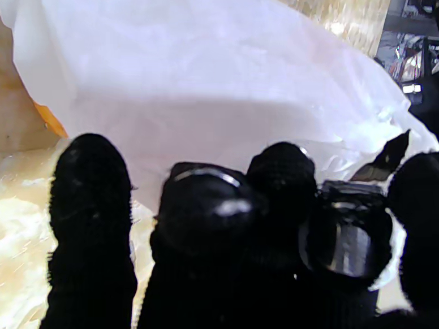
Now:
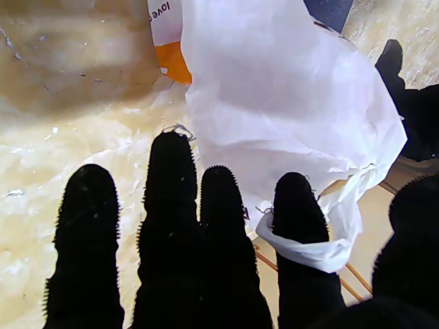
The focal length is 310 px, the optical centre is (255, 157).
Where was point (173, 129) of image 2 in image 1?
hidden
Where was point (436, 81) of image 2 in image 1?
hidden
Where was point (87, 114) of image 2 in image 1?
out of view
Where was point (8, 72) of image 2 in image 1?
out of view
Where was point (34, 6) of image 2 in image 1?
out of view
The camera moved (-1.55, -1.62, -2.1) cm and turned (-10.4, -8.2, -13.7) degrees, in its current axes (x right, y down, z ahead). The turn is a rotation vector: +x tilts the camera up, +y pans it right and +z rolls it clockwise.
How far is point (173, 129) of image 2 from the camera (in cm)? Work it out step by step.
In image 1: hidden, so can't triangulate
Depth by eye ~ 27.2 cm
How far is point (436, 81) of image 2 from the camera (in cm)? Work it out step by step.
In image 1: hidden, so can't triangulate
Depth by eye ~ 82.9 cm
